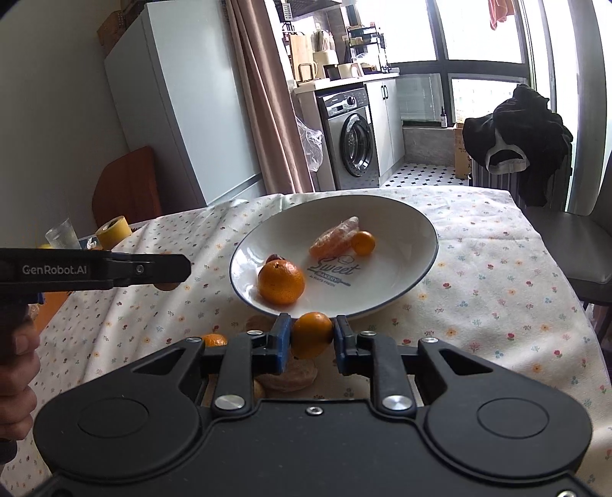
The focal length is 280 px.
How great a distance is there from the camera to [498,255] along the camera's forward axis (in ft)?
0.842

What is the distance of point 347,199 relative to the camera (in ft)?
1.155

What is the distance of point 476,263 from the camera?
0.838 ft

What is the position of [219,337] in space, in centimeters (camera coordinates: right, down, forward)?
(-7.4, 6.7, 20.7)

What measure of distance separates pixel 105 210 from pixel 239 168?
2.163ft

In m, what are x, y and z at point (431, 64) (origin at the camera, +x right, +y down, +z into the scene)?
(1.051, -1.688, 1.994)

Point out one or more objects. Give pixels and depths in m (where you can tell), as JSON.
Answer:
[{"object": "glass", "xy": [62, 236]}, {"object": "yellow tape roll", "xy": [113, 229], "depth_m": 0.482}, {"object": "small orange", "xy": [311, 334], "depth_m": 0.121}, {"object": "washing machine", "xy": [353, 137], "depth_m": 1.743}, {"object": "large orange", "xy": [281, 282], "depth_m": 0.246}, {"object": "little tangerine", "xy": [362, 242], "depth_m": 0.292}]

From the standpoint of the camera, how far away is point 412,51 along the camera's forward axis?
2.049 metres

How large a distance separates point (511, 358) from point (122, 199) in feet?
4.304

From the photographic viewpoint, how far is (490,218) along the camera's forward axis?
31.8 centimetres

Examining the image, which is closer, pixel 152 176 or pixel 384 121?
pixel 152 176

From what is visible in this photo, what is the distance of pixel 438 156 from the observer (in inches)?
93.34

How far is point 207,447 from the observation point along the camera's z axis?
0.139 ft

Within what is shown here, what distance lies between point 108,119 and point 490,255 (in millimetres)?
1540

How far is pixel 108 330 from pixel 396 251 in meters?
0.348

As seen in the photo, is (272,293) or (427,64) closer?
(272,293)

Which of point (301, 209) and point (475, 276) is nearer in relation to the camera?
point (475, 276)

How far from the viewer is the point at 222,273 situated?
33.8cm
